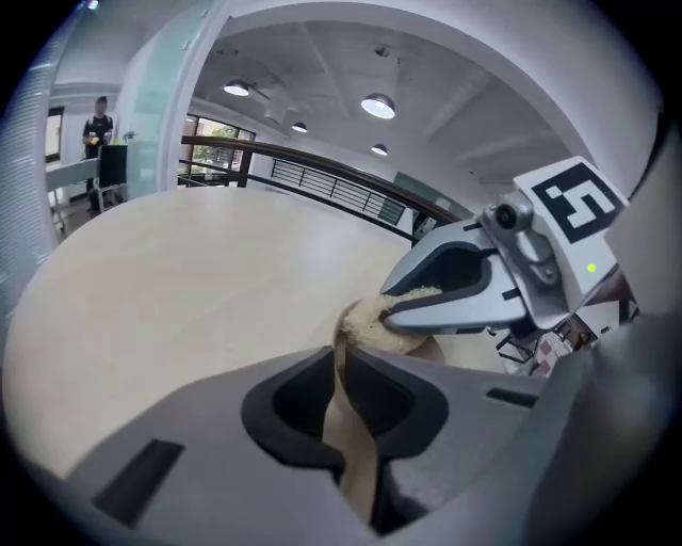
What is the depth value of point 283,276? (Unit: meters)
~0.223 m
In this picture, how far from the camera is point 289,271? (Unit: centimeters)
~23.8 cm
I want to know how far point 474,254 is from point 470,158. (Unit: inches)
~251.3 in
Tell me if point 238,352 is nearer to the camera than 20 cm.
yes
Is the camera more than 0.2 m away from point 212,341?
no
